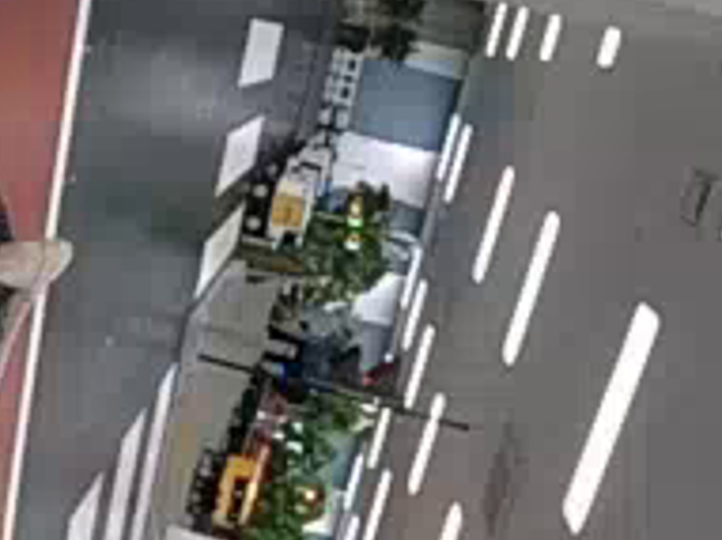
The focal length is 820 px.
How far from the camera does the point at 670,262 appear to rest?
13.780 feet

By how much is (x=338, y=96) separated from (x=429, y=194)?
7.279 ft

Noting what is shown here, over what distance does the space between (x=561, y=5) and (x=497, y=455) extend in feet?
15.592

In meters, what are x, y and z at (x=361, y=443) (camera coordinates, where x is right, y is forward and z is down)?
(-0.032, 13.735, 2.901)

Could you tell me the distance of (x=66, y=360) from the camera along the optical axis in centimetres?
375.5

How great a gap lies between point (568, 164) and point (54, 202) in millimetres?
4598

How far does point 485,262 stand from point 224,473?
150.05 inches

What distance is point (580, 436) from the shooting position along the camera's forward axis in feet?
15.940

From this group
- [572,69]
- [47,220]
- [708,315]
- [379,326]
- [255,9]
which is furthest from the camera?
[379,326]

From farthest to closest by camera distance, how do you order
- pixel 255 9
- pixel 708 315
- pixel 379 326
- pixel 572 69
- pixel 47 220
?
pixel 379 326 > pixel 572 69 > pixel 255 9 > pixel 708 315 > pixel 47 220

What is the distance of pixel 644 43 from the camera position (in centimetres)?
550.5

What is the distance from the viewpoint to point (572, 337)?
546.4 centimetres

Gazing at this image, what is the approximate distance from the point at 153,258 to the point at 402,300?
28.632ft

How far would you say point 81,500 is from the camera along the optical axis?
15.285ft

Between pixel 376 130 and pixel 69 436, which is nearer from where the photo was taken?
pixel 69 436

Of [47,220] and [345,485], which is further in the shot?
[345,485]

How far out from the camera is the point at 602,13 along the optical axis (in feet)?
7.705

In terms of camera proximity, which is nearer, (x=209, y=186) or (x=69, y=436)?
(x=69, y=436)

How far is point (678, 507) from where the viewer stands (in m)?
3.493

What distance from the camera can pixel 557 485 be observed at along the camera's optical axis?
5.038 metres

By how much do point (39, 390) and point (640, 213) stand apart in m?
3.379

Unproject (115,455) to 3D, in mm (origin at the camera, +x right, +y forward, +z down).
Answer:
(-1627, 5284, 1224)

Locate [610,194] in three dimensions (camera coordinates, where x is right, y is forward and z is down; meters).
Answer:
(1.581, 5.404, -0.485)
